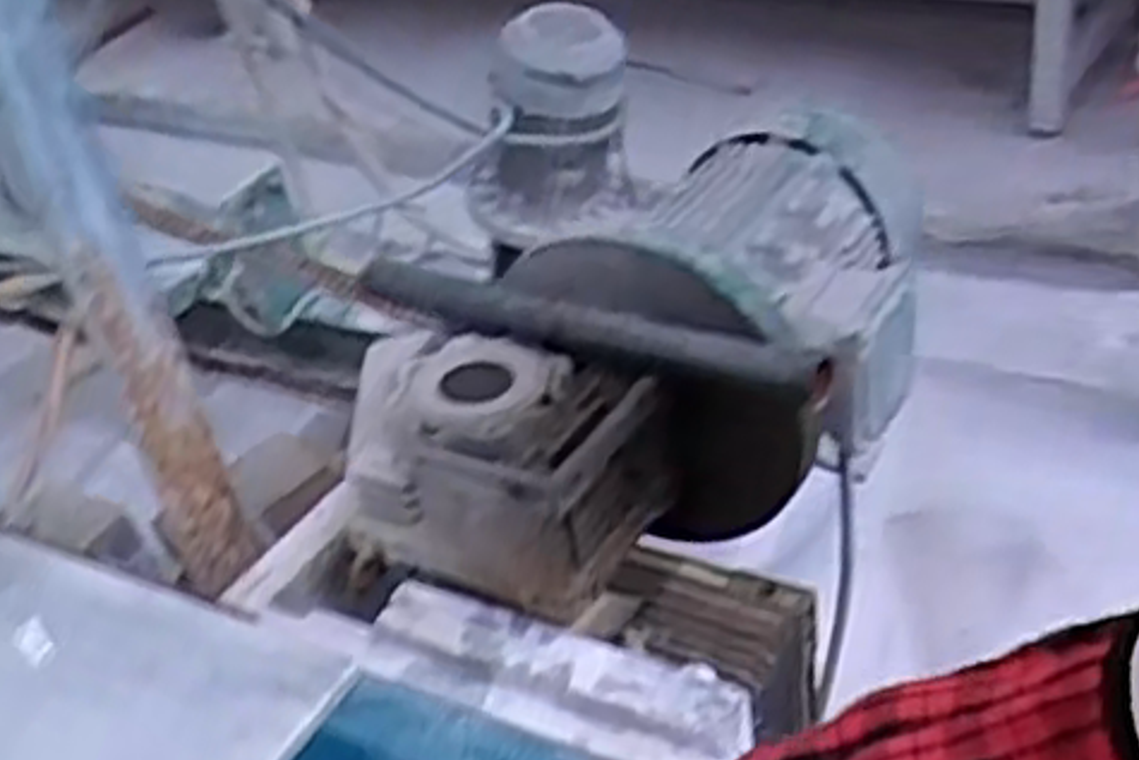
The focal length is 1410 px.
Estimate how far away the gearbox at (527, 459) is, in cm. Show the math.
Endpoints: (344, 476), (670, 476)
True size ≈ 17.5 cm
Apparent size = 670 − 344 = 326 px
Depth = focal length × true size ÷ apparent size = 1410 × 17.5 ÷ 326 = 75.7 cm
